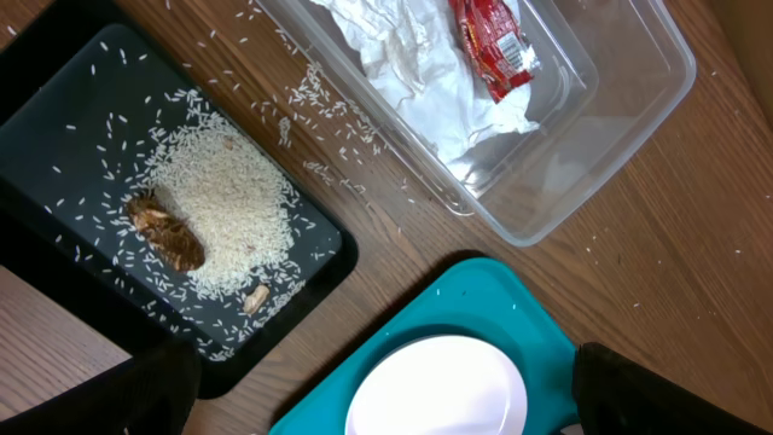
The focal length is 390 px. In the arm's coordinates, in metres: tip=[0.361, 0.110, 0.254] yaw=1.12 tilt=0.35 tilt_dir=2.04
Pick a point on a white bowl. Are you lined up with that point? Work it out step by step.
White bowl: pixel (443, 388)
Spot straight below the gripper: (325, 207)
Gap right in the image ~ 0.114 m
Gap up in the image ~ -0.186 m
Image right, in the arm's axes = (cos(yaw), sin(yaw)) = (cos(1.12), sin(1.12)) = (0.436, 0.900)
Image up, in the arm's axes = (-sin(yaw), cos(yaw)) = (-0.900, 0.436)
Move = gap right * image right + gap up * image up = 0.114 * (0.436, 0.900) + (-0.186) * (-0.900, 0.436) = (0.217, 0.022) m
Goal = tip + move = (0.361, 0.110) + (0.217, 0.022) = (0.578, 0.132) m
Distance to move = sqrt(0.217**2 + 0.022**2) = 0.218 m
Lined up (within 0.02 m)? 0.218 >= 0.02, so no
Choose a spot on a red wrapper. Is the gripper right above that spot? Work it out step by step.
Red wrapper: pixel (498, 47)
Spot straight below the gripper: (325, 207)
Gap right in the image ~ 0.139 m
Gap up in the image ~ 0.132 m
Image right, in the arm's axes = (cos(yaw), sin(yaw)) = (cos(1.12), sin(1.12)) = (0.436, 0.900)
Image up, in the arm's axes = (-sin(yaw), cos(yaw)) = (-0.900, 0.436)
Move = gap right * image right + gap up * image up = 0.139 * (0.436, 0.900) + 0.132 * (-0.900, 0.436) = (-0.058, 0.183) m
Goal = tip + move = (0.361, 0.110) + (-0.058, 0.183) = (0.303, 0.293) m
Distance to move = sqrt((-0.058)**2 + 0.183**2) = 0.192 m
Lined up (within 0.02 m)? 0.192 >= 0.02, so no
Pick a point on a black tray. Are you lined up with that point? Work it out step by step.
Black tray: pixel (60, 97)
Spot straight below the gripper: (325, 207)
Gap right in the image ~ -0.188 m
Gap up in the image ~ 0.086 m
Image right, in the arm's axes = (cos(yaw), sin(yaw)) = (cos(1.12), sin(1.12)) = (0.436, 0.900)
Image up, in the arm's axes = (-sin(yaw), cos(yaw)) = (-0.900, 0.436)
Move = gap right * image right + gap up * image up = -0.188 * (0.436, 0.900) + 0.086 * (-0.900, 0.436) = (-0.159, -0.132) m
Goal = tip + move = (0.361, 0.110) + (-0.159, -0.132) = (0.202, -0.022) m
Distance to move = sqrt((-0.159)**2 + (-0.132)**2) = 0.207 m
Lined up (within 0.02 m)? 0.207 >= 0.02, so no
